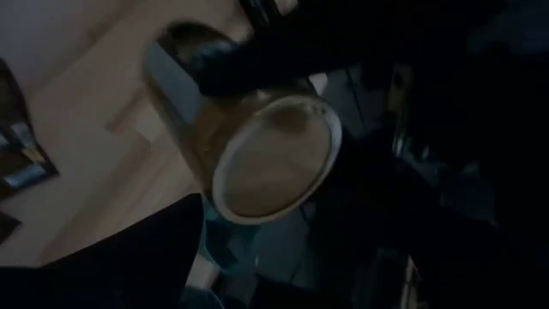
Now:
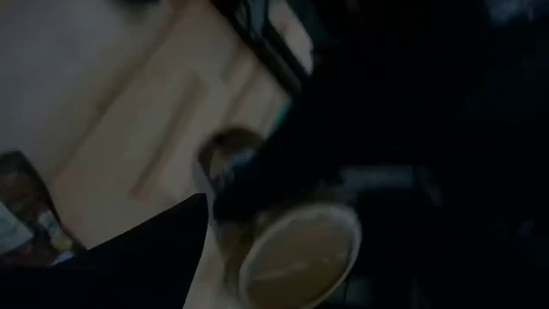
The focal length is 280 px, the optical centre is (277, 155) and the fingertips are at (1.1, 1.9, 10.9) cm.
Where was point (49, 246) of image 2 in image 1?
[20, 154]
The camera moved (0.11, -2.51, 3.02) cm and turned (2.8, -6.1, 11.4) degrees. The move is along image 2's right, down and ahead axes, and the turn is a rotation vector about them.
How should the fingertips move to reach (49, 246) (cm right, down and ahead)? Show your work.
Match in image 1: (20, 154)
Lens distortion: small
Corrected for the turn = (20, 154) rotated by (-2.8, 6.1, -11.4) degrees = (75, 211)
Parallax in y = 211 − 246 = -35 px
Pixels from centre = 211 − 155 = 56 px
Depth = (focal length × move down − pixels from centre × move ahead) / parallax = (280 × (-2.51) − 56 × 3.02) / (-35) = (-702.8 − 169.12) / (-35) = -871.92 / (-35) = 24.9 cm
Right of the camera ≈ -20.5 cm
Down from the camera ≈ 8.2 cm
Offset = (right, down, depth) − fingertips = (-20.5, 8.2, 24.9) − (1.1, 1.9, 10.9) = (-21.6, 6.3, 14.0) cm
If I closed now, would that point be between the fingertips? no
